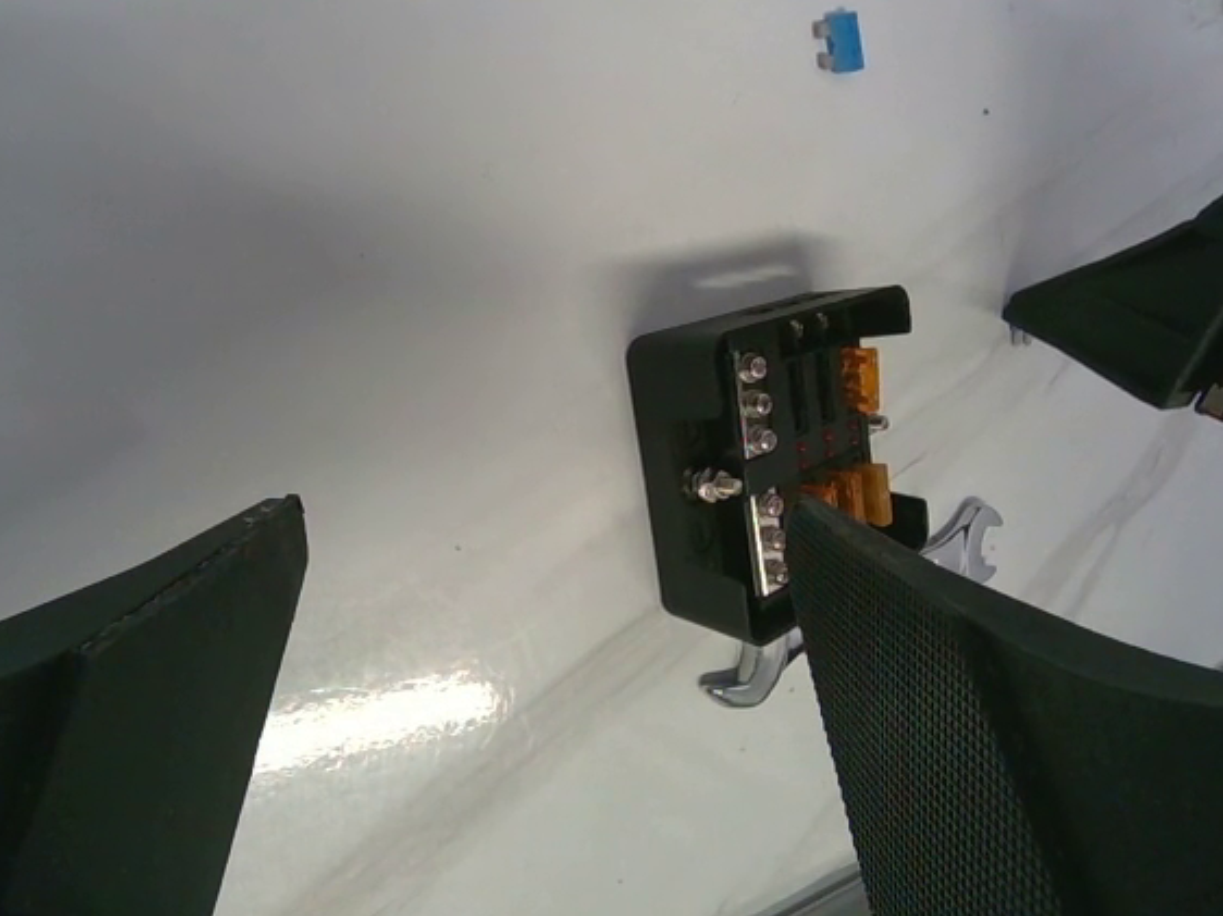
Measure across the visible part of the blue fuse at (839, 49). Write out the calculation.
Actual size: about 1.9 cm
Edge pixels: (836, 12), (841, 73)
Size in pixels = sqrt((841 - 836)^2 + (73 - 12)^2) = 61 px
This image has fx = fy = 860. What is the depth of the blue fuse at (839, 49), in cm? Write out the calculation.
Depth = focal length * actual size / size in pixels = 860 * 1.9 / 61 = 26.8 cm
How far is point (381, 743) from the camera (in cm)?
19.9
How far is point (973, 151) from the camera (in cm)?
33.6
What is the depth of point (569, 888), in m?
0.234
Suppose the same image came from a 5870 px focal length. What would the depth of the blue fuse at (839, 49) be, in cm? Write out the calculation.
Depth = focal length * actual size / size in pixels = 5870 * 1.9 / 61 = 182.8 cm
